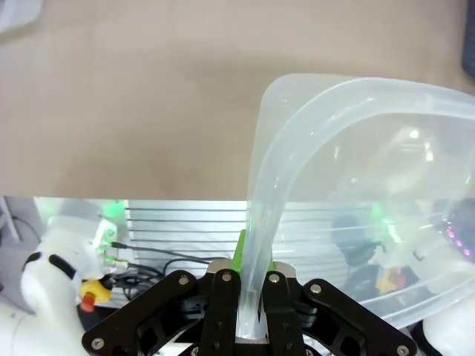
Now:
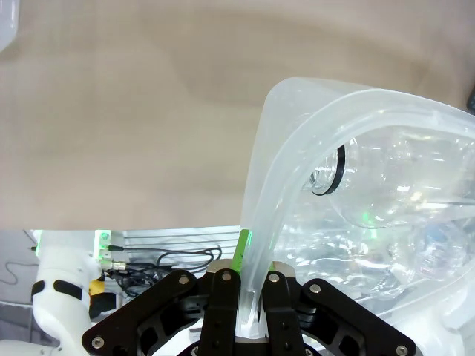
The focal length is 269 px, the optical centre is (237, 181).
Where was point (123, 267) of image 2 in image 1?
[126, 267]
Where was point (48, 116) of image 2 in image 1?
[58, 77]
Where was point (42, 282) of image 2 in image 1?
[39, 253]
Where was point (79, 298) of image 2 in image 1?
[71, 277]
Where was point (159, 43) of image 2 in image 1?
[142, 14]
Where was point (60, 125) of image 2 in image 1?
[66, 86]
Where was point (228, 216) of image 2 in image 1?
[217, 188]
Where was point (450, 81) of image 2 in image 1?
[430, 39]
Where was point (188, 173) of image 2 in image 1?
[172, 132]
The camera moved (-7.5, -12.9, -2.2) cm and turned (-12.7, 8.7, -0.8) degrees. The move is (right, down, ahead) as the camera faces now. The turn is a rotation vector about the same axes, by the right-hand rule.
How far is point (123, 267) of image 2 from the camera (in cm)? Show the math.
Match in image 1: (126, 267)
Lens distortion: too large to triangulate
Depth by eye ≈ 56.1 cm
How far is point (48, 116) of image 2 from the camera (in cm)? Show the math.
Match in image 1: (58, 77)
Lens distortion: too large to triangulate
Depth by eye ≈ 23.2 cm
